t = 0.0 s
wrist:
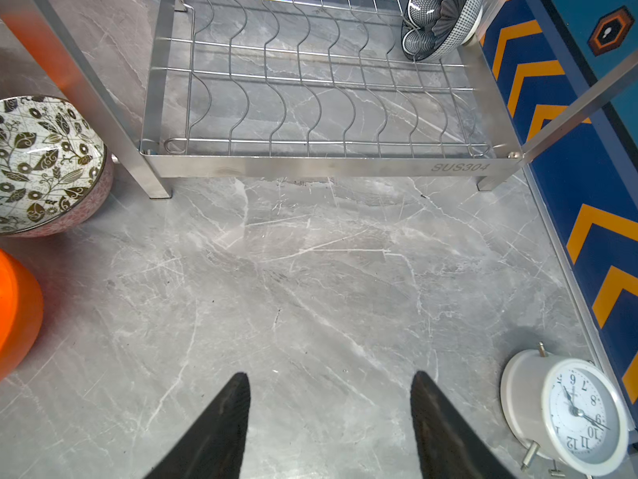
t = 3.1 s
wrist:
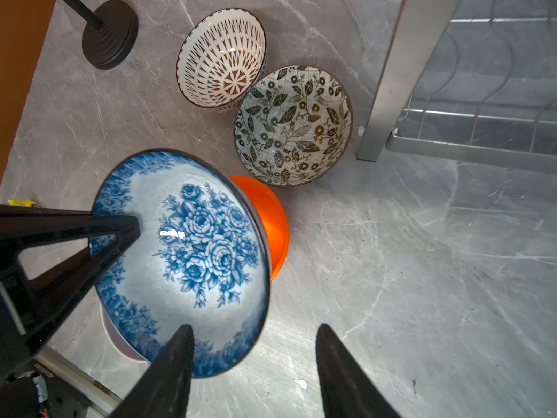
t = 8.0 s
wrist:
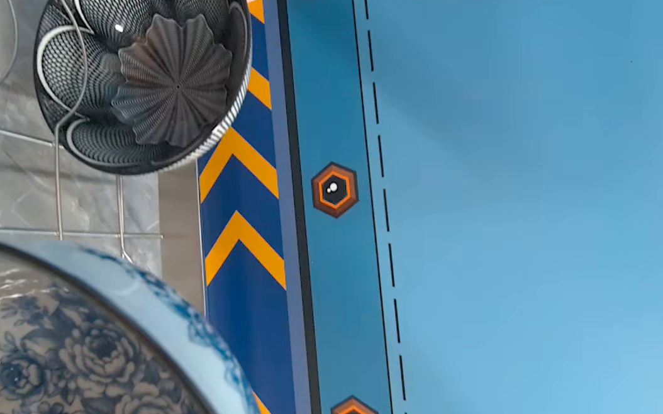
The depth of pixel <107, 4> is nine inches.
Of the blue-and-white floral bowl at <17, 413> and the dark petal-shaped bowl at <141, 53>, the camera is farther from the dark petal-shaped bowl.
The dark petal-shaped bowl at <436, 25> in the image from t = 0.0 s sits fourteen inches from the camera.
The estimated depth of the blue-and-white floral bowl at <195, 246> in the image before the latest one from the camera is six inches.
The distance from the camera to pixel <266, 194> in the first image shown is twelve inches.
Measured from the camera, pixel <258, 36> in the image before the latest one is ten inches away.
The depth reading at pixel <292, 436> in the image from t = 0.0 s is nine inches.
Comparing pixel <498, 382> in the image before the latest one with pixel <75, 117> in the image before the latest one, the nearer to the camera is pixel <498, 382> in the image before the latest one.
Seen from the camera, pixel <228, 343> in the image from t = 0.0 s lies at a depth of ten inches.
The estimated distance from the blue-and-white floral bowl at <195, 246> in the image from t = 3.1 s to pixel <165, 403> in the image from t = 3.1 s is four inches.
